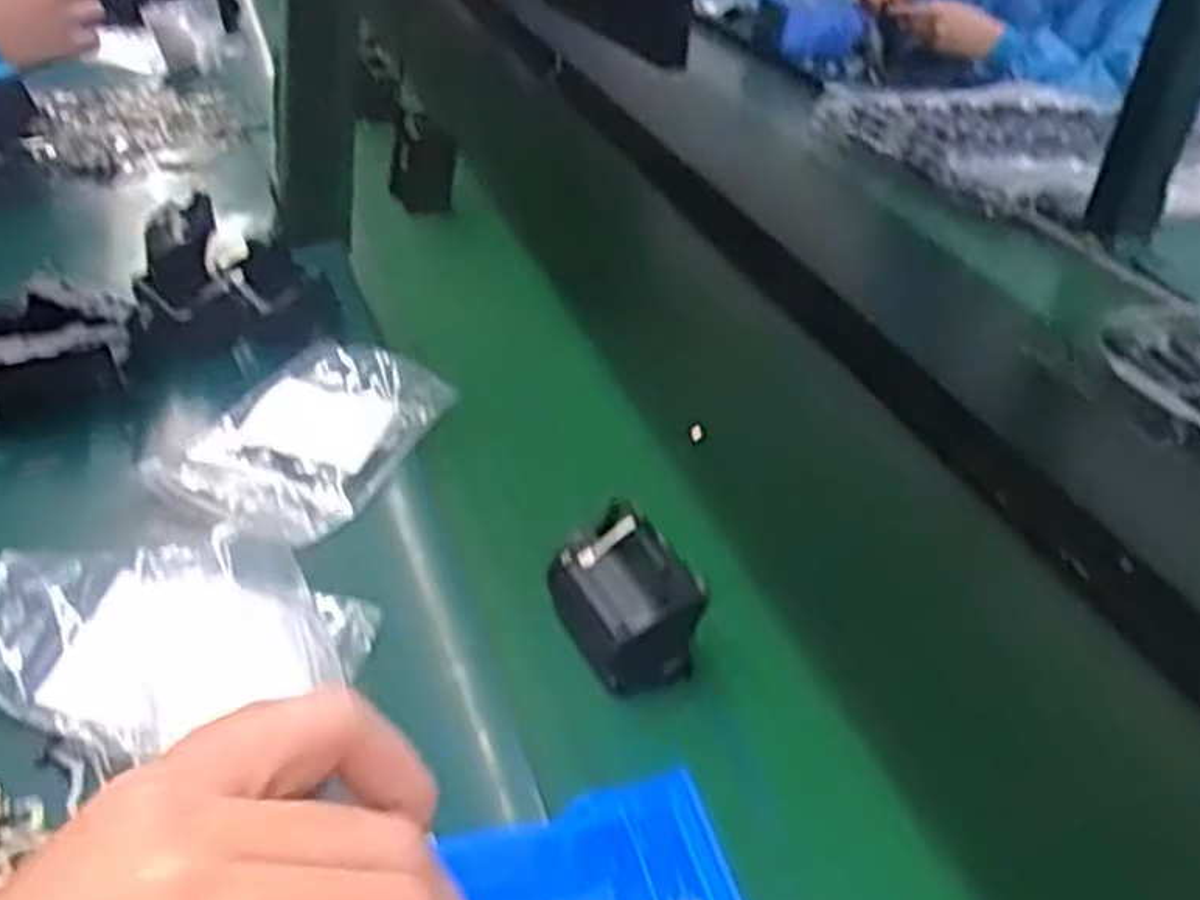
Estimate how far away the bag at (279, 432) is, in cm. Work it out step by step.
Edges: (362, 345), (213, 524)
Actual span ~ 11.6 cm
Span in pixels = sqrt((362 - 213)**2 + (524 - 345)**2) = 233 px
Focal length ~ 1150 px
Depth = focal length * actual span / span in pixels = 1150 * 11.6 / 233 = 57.3 cm
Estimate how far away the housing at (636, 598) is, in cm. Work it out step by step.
Edges: (572, 536), (687, 677)
Actual span ~ 7.5 cm
Span in pixels = sqrt((687 - 572)**2 + (677 - 536)**2) = 182 px
Depth = focal length * actual span / span in pixels = 1150 * 7.5 / 182 = 47.4 cm
